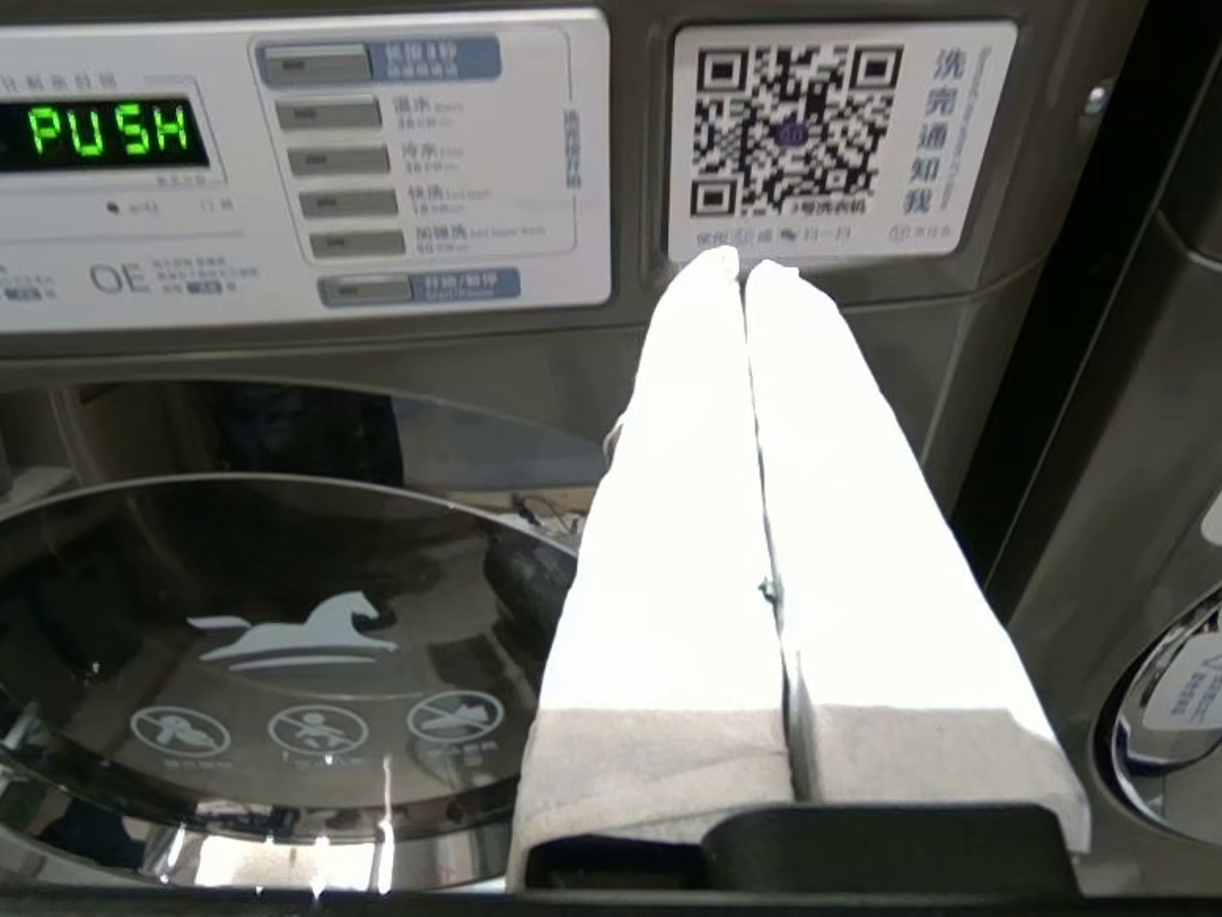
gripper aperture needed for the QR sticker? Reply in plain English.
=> Close to 100 millimeters.
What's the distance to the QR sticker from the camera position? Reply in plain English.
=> 313 millimeters, roughly.
